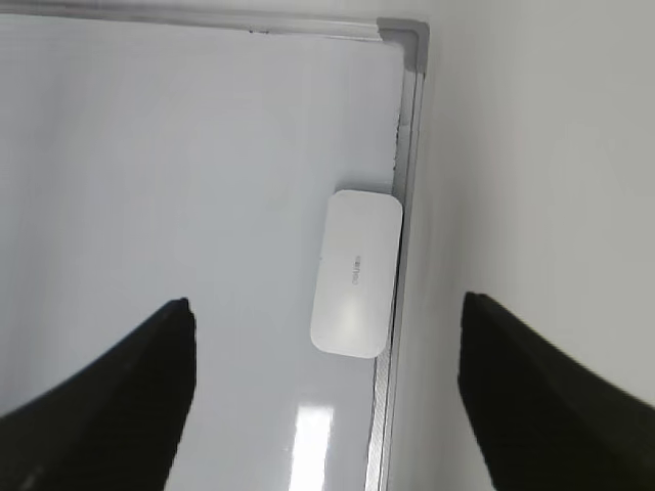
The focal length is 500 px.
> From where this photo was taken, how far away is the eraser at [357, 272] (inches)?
17.1 inches
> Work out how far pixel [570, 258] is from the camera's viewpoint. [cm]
42.6 centimetres
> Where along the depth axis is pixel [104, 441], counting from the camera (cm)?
7.4 centimetres
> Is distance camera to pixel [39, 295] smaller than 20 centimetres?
No
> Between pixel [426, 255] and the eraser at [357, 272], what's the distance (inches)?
2.4 inches
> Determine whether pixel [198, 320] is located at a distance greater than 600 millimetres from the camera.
No
